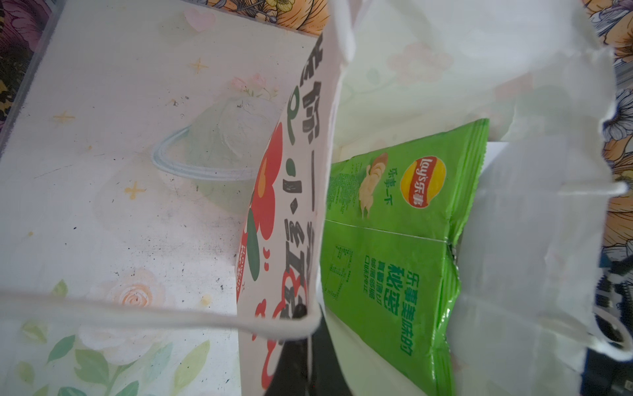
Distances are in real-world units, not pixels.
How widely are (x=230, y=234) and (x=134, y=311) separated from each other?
136mm

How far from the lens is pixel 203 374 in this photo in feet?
0.908

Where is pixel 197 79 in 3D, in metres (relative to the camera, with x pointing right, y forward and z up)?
(-0.188, 0.374, 0.176)

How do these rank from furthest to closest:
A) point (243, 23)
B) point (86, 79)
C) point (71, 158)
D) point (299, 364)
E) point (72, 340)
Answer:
point (243, 23)
point (86, 79)
point (71, 158)
point (72, 340)
point (299, 364)

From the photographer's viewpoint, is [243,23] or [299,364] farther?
[243,23]

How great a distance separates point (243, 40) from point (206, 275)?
389 millimetres

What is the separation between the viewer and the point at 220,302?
30.1cm

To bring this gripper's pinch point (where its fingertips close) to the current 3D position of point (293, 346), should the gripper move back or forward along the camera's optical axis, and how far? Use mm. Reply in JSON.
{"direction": "back", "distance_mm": 22}

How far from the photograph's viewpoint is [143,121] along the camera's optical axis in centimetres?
33.5

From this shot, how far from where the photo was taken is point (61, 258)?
10.64 inches

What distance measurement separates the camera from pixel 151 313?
0.897 ft

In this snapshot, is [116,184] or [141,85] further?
[141,85]

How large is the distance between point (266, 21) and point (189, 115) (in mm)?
248

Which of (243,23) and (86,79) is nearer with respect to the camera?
(86,79)

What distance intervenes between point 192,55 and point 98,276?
33.9 centimetres

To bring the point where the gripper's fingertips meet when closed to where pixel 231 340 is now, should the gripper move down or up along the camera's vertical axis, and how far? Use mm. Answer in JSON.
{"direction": "down", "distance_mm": 131}

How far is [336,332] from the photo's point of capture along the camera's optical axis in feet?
0.721

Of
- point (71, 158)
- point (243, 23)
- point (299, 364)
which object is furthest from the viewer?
point (243, 23)

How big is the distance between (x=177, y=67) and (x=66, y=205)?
244 mm

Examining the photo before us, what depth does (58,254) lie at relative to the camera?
270 millimetres

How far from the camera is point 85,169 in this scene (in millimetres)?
300

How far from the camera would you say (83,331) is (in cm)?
25.9

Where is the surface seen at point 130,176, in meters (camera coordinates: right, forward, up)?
(-0.251, 0.311, 0.020)

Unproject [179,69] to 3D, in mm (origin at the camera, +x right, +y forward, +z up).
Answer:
(-217, 371, 190)

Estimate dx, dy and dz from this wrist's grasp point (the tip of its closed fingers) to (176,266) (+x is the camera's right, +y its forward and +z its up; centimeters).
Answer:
(-17.7, 20.4, -4.3)

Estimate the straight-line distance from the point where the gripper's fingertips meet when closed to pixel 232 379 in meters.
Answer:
0.274

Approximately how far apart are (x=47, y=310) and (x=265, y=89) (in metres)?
0.401
